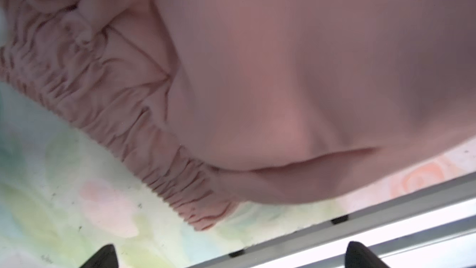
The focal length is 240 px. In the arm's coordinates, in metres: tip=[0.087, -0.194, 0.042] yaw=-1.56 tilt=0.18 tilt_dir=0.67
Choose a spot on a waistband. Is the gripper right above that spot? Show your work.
Waistband: pixel (186, 188)
Spot straight below the gripper: (233, 212)
Gap right in the picture ≈ -0.020 m
Gap up in the picture ≈ 0.015 m
Picture right, in the arm's axes = (cos(yaw), sin(yaw)) = (cos(-1.56), sin(-1.56)) = (0.011, -1.000)
Picture up, in the arm's axes = (-sin(yaw), cos(yaw)) = (1.000, 0.011)
Move = gap right · picture right + gap up · picture up = -0.020 · (0.011, -1.000) + 0.015 · (1.000, 0.011) = (0.015, 0.020) m
Target = tip + move = (0.087, -0.194) + (0.015, 0.020) = (0.102, -0.174) m
Length of the move = √(0.015² + 0.020²) = 0.025 m
Lined up (within 0.02 m)? 0.025 ≥ 0.02, so no
